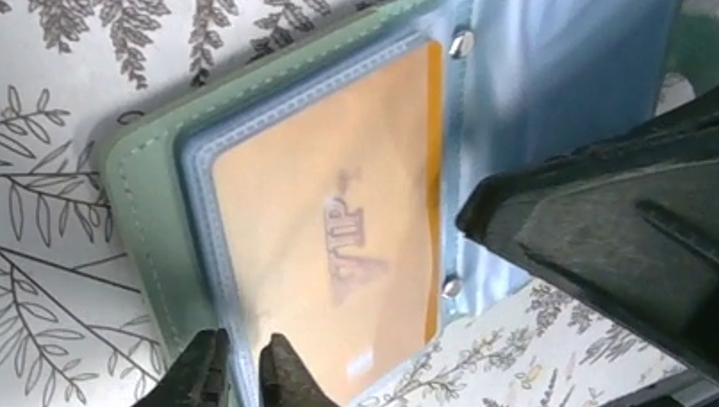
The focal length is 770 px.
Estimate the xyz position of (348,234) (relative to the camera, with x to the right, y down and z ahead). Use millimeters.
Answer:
(-3, 7, 161)

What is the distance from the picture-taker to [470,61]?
0.17 metres

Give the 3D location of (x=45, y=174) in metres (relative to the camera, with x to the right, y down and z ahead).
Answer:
(-0.049, -0.005, 0.115)

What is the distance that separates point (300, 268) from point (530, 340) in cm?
13.9

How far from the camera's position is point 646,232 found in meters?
0.17

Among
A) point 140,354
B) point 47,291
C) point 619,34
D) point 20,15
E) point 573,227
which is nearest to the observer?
point 20,15

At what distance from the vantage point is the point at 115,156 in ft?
0.39

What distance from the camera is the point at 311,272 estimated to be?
157mm

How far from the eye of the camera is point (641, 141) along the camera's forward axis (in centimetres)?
18.0

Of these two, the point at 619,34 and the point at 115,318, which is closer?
the point at 115,318

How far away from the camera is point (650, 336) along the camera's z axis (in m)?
0.18

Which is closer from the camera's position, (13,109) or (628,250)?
(13,109)

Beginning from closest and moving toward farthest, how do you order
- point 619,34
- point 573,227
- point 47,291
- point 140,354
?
point 47,291 < point 140,354 < point 573,227 < point 619,34

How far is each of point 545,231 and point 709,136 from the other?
0.136 feet

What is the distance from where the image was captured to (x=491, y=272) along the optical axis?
0.20 metres

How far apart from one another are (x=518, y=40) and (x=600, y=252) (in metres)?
0.05

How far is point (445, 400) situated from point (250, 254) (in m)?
0.13

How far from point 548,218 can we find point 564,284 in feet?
0.06

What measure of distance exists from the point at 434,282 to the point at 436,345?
0.136 ft

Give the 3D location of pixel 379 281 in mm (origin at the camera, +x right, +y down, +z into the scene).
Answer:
(4, 18, 175)

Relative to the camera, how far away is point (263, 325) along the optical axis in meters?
0.15

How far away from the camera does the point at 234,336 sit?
15.0cm

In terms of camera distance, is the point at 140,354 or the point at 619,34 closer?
the point at 140,354
